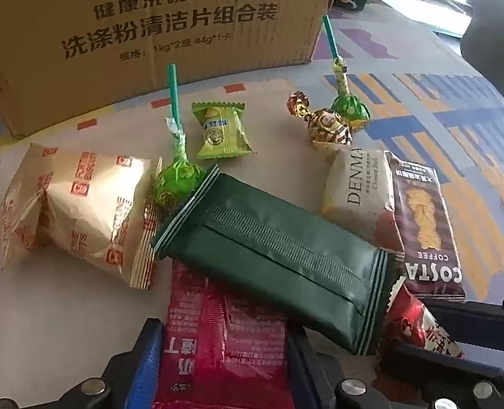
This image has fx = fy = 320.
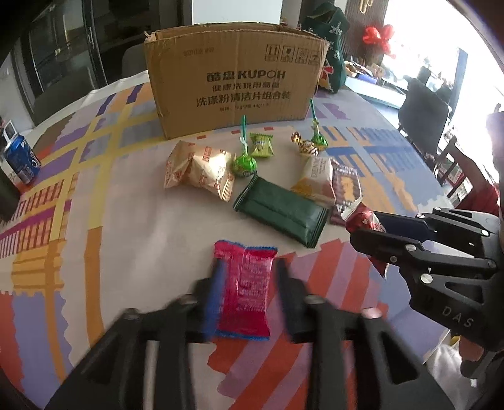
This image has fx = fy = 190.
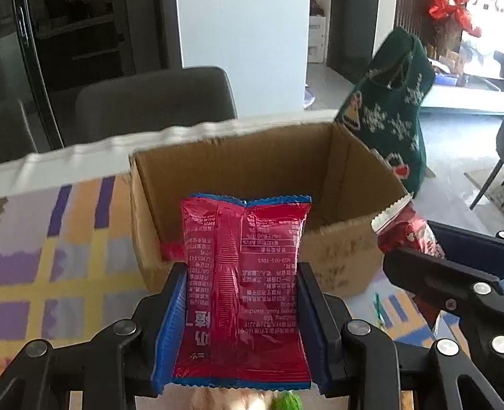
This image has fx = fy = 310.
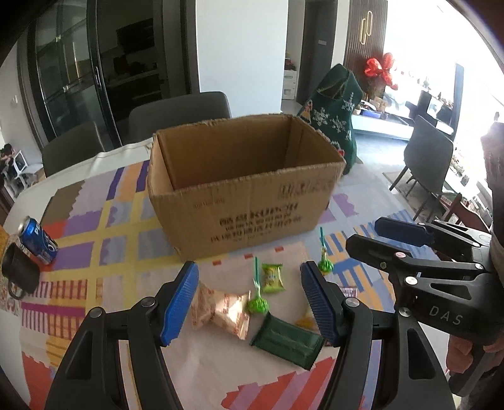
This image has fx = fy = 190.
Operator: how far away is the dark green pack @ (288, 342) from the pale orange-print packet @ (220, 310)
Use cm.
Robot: 9.4cm
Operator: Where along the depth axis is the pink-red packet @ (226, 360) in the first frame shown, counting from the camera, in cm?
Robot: 9.9cm
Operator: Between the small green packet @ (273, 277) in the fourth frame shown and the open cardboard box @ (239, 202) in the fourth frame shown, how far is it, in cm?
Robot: 11.9cm
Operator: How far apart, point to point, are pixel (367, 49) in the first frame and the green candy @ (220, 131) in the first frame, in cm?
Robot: 21.1cm
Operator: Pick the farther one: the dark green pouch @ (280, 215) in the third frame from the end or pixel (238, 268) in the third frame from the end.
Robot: the dark green pouch @ (280, 215) in the third frame from the end
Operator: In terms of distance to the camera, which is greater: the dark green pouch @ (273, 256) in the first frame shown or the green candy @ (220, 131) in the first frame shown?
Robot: the green candy
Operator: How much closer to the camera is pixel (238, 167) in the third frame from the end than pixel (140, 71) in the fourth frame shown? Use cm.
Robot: 191.4cm
